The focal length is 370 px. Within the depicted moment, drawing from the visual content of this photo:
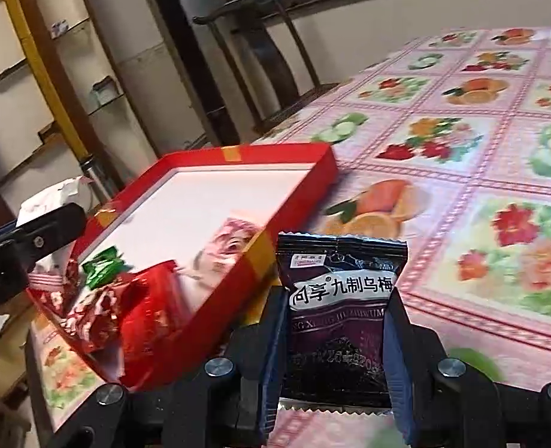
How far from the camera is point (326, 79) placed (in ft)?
5.844

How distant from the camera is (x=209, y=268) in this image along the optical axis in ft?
0.844

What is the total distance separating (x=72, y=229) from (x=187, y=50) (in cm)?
184.8

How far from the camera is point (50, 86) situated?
158.2cm

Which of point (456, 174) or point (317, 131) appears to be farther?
point (317, 131)

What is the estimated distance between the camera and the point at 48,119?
1690 mm

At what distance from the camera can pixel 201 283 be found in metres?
0.276

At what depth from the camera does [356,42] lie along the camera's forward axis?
1.514 meters

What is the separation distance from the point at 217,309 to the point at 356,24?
160.1 cm

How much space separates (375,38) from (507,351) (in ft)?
5.233

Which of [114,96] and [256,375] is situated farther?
[114,96]

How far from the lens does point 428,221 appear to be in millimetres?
242

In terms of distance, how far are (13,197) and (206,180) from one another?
185.6 centimetres

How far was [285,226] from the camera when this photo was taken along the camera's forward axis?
0.274 m

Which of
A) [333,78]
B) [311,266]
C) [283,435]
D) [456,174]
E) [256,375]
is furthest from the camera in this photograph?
[333,78]

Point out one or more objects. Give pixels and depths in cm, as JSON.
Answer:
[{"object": "fruit-and-flower cloth", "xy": [545, 147], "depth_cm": 24.2}, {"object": "dark purple plum packet", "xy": [339, 315], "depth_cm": 10.6}, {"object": "red box lid", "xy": [300, 155], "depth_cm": 34.9}]

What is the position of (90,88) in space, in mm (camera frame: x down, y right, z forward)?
(-724, -1066, 1780)

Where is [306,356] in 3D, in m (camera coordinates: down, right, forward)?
(0.040, 0.009, 0.106)
